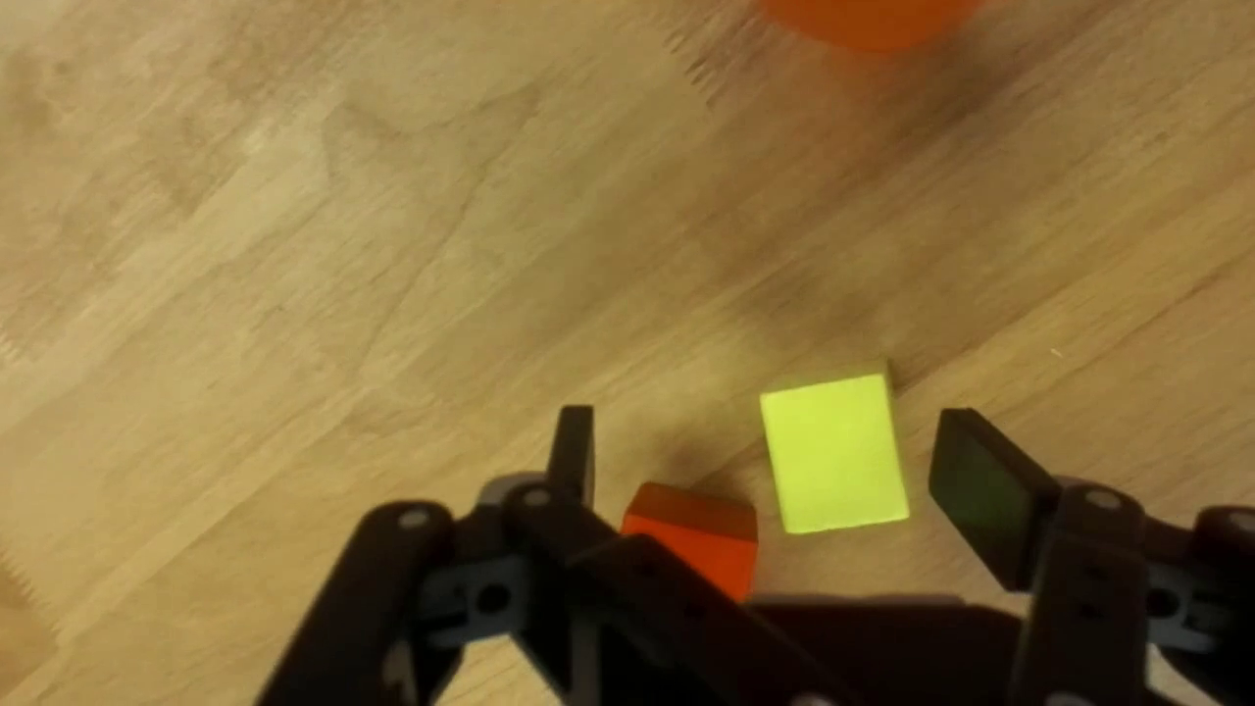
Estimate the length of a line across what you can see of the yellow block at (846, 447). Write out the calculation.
Real size ~ 2.9 cm
Edge pixels: (768, 460), (895, 440)
Size in the image = sqrt((895 - 768)**2 + (460 - 440)**2) = 129 px
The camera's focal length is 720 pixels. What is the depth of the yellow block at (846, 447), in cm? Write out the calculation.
Depth = focal length * real size / size in the image = 720 * 2.9 / 129 = 16.2 cm
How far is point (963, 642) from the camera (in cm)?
8.9
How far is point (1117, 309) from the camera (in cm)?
17.8
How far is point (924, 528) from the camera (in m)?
0.190
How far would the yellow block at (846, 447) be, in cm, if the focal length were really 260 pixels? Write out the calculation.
Depth = focal length * real size / size in the image = 260 * 2.9 / 129 = 5.8 cm
